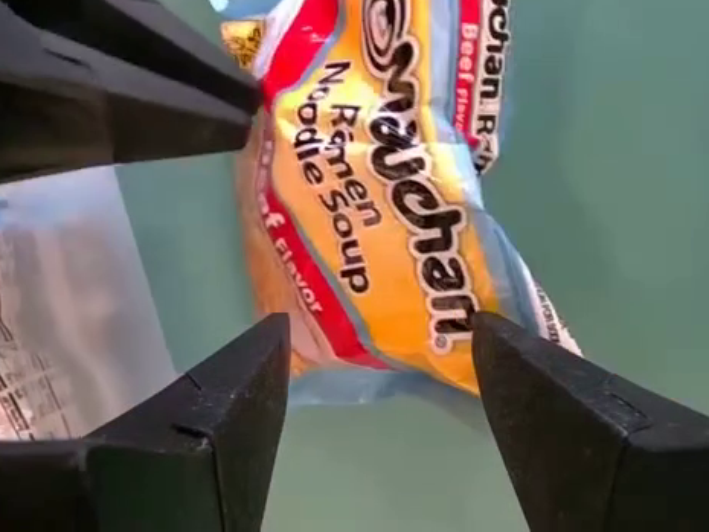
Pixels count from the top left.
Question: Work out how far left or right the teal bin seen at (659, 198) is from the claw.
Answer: 3.0 inches right

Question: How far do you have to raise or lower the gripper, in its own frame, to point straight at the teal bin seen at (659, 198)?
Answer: 0.9 inches up

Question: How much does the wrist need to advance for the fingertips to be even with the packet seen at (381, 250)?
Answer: 0.8 inches

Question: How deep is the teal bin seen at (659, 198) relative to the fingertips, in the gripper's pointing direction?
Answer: 1.5 inches

